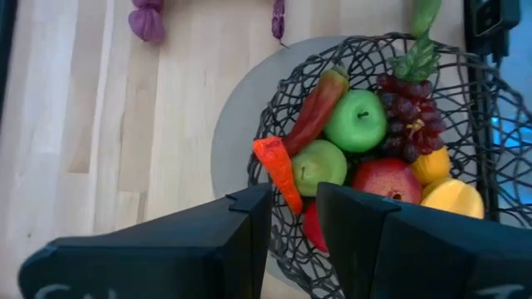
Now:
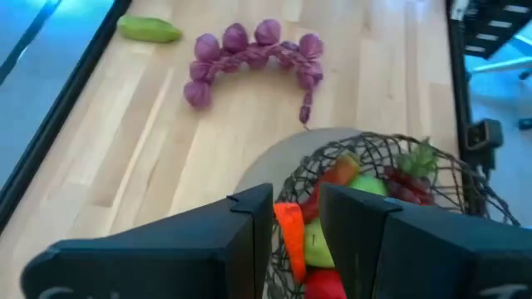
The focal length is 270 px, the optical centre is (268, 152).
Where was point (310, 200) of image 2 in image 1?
[295, 129]
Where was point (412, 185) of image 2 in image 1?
[411, 94]
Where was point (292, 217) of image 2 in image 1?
[274, 152]
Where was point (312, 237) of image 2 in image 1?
[301, 169]
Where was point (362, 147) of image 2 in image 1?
[349, 56]
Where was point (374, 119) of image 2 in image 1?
[363, 18]
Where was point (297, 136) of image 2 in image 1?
[273, 57]
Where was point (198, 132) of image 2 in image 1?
[160, 72]
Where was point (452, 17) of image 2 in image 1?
out of view
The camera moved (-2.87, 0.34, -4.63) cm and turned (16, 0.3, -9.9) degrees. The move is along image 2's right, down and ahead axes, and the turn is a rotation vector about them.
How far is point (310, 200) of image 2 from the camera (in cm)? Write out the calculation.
In image 1: (295, 129)
Lens distortion: small
Without the rotation = (295, 129) rotated by (-16, -0.3, 9.9) degrees = (291, 210)
Shift in x = 291 − 310 = -19 px
Pixels from centre = 291 − 268 = 23 px
Depth = (focal length × move right − pixels from centre × move ahead) ÷ shift = (270 × (-2.87) − 23 × (-4.63)) ÷ (-19) = (-774.9 − (-106.49)) ÷ (-19) = -668.41 ÷ (-19) = 35.2 cm
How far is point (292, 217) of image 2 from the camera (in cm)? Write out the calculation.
In image 1: (274, 152)
Lens distortion: small
Without the rotation = (274, 152) rotated by (-16, -0.3, 9.9) degrees = (266, 230)
Shift in x = 266 − 292 = -26 px
Pixels from centre = 266 − 268 = -2 px
Depth = (focal length × move right − pixels from centre × move ahead) ÷ shift = (270 × (-2.87) − (-2) × (-4.63)) ÷ (-26) = (-774.9 − 9.26) ÷ (-26) = -784.16 ÷ (-26) = 30.2 cm
